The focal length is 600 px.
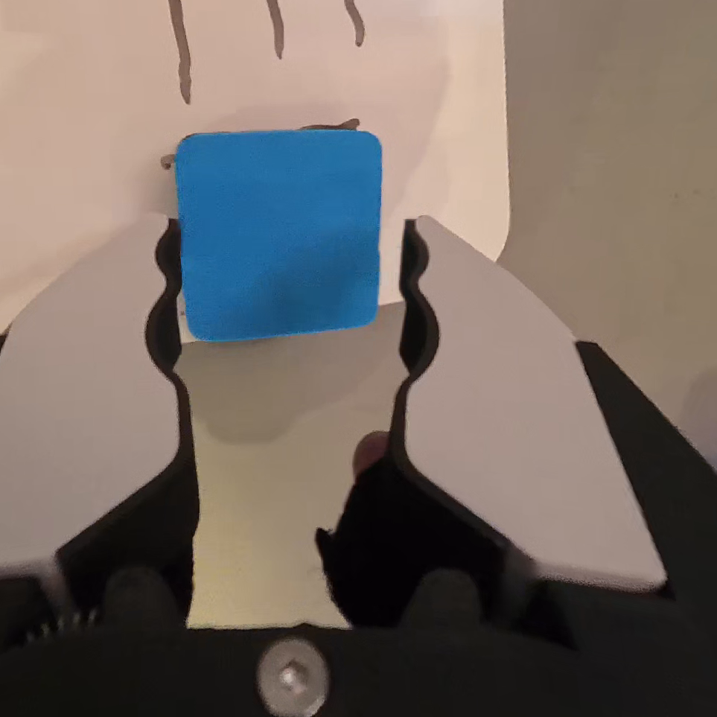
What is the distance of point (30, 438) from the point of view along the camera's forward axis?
7.3 centimetres

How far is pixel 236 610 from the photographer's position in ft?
0.70

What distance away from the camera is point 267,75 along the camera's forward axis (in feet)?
0.48

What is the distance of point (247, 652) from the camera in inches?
2.18

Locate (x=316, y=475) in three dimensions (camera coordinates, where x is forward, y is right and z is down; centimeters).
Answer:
(20.1, -1.6, 3.5)

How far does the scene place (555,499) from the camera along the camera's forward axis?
76 mm

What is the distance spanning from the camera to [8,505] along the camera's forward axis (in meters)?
0.07

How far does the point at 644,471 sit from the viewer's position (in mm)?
80

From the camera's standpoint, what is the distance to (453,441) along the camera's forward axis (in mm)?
80

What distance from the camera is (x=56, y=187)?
14.1cm
